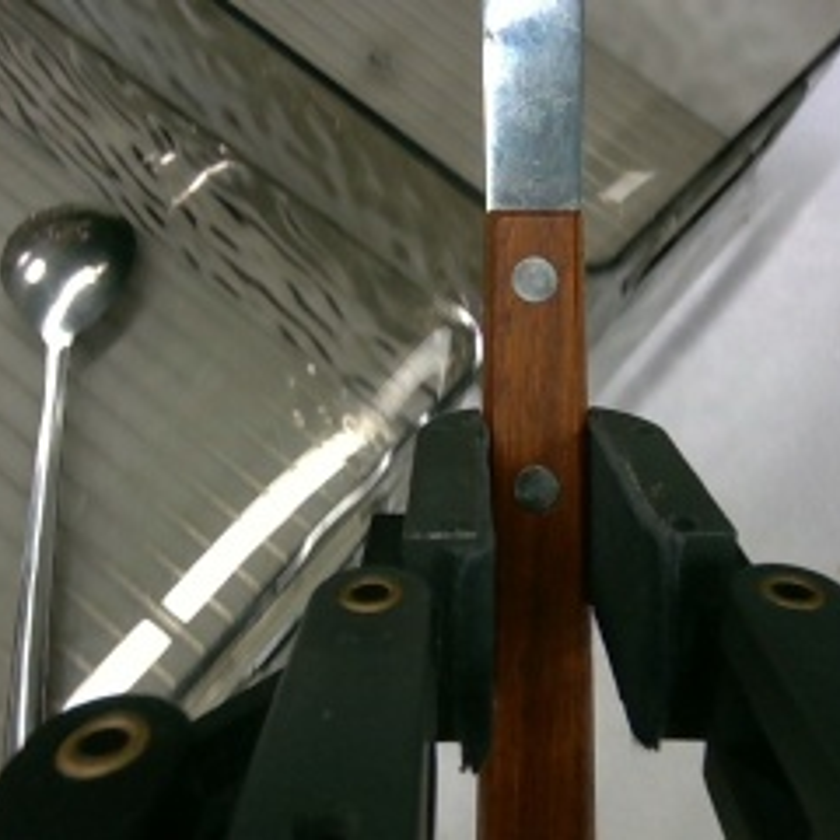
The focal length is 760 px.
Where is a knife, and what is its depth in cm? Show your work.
Position in the image: (537, 771)
Edges: (488, 420), (582, 420)
Size in the image = 582 - 488 = 94 px
True size ≈ 1.1 cm
Distance = focal length × true size / size in the image = 760 × 1.1 / 94 = 8.9 cm
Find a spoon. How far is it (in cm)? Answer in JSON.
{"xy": [68, 250], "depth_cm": 22.4}
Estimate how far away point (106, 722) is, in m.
0.058
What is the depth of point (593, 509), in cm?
8.7
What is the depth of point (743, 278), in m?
0.267
